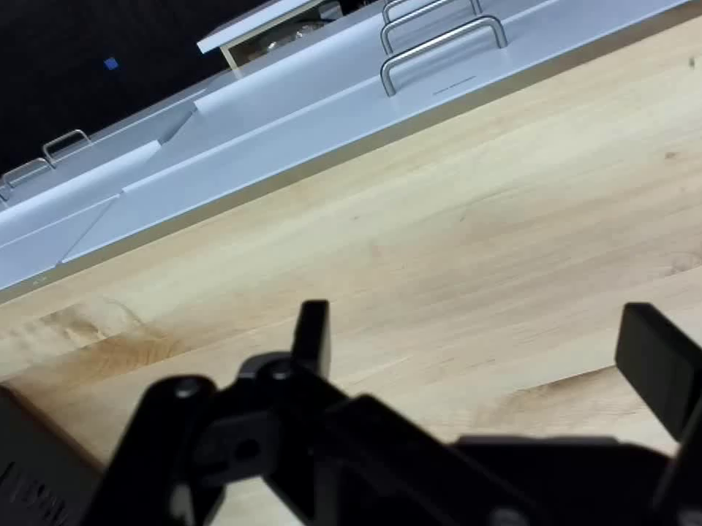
Q: Give me the depth of the spot at column 387, row 410. Give it in centimetres. No need to be exact.
A: 9 cm.
Q: Based on this photo, what's the distance between the spot at column 431, row 244 and the counter at pixel column 461, row 242, in centimetres? No need to be exact.
A: 2 cm.
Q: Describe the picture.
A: A black gripper is open above a light wooden surface, with pale grey drawers with metal handles beyond it.
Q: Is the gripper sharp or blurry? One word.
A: Blurry
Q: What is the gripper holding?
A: nothing
Q: Compute the depth of the counter at pixel column 461, row 242 in camera coordinates. Give it in centimetres. No need to be exact.
A: 42 cm.
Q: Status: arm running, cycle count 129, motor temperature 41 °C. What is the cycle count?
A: 129 cycles
